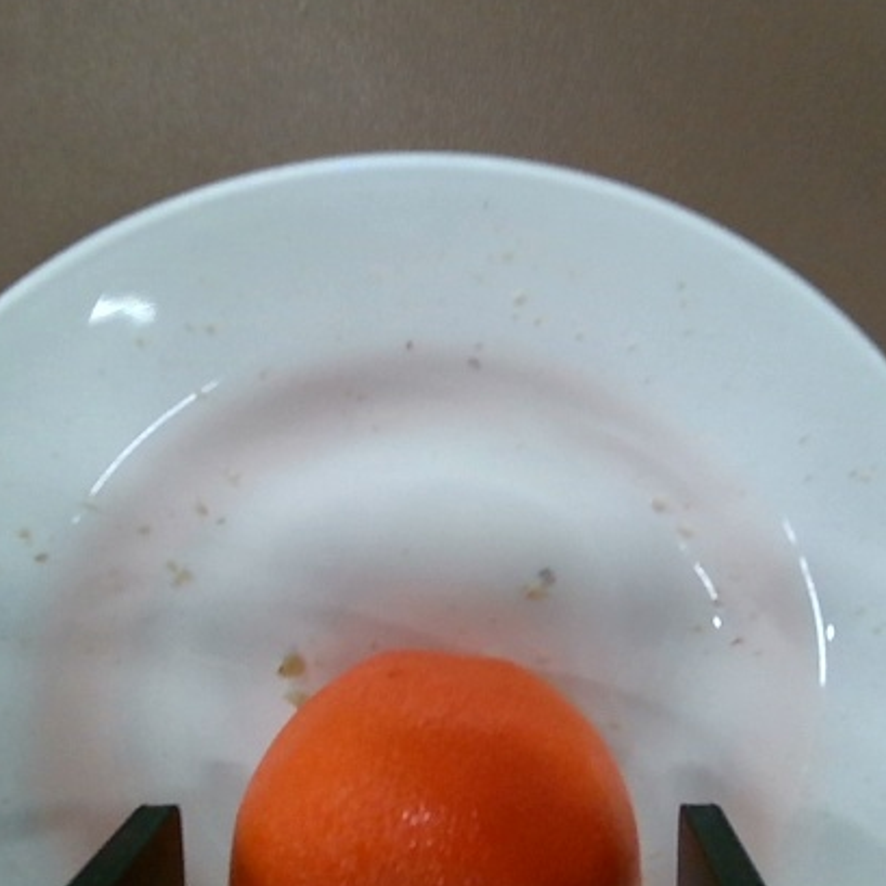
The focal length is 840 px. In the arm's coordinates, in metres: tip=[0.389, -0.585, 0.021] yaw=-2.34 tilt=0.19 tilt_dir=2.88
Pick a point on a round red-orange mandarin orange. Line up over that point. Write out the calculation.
Round red-orange mandarin orange: at (436, 832)
Where the gripper would land: (432, 822)
Error right in the image ≈ 0.000 m
Error up in the image ≈ 0.023 m
Image right, in the arm's axes = (cos(yaw), sin(yaw)) = (cos(-2.34), sin(-2.34)) = (-0.696, -0.718)
Image up, in the arm's axes = (-sin(yaw), cos(yaw)) = (0.718, -0.696)
Move = error right * image right + error up * image up = 0.000 * (-0.696, -0.718) + 0.023 * (0.718, -0.696) = (0.017, -0.016) m
Target = tip + move = (0.389, -0.585) + (0.017, -0.016) = (0.406, -0.601) m
Length of the move = sqrt(0.017^2 + (-0.016)^2) = 0.023 m
Lined up before the move (within 0.02 m)? 0.023 >= 0.02, so no
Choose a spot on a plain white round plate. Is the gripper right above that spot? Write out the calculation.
Plain white round plate: at (46, 518)
Where the gripper would land: (432, 822)
Error right in the image ≈ -0.069 m
Error up in the image ≈ 0.061 m
Image right, in the arm's axes = (cos(yaw), sin(yaw)) = (cos(-2.34), sin(-2.34)) = (-0.696, -0.718)
Image up, in the arm's axes = (-sin(yaw), cos(yaw)) = (0.718, -0.696)
Move = error right * image right + error up * image up = -0.069 * (-0.696, -0.718) + 0.061 * (0.718, -0.696) = (0.092, 0.007) m
Target = tip + move = (0.389, -0.585) + (0.092, 0.007) = (0.481, -0.578) m
Length of the move = sqrt(0.092^2 + 0.007^2) = 0.092 m
Lined up (within 0.02 m)? 0.092 >= 0.02, so no
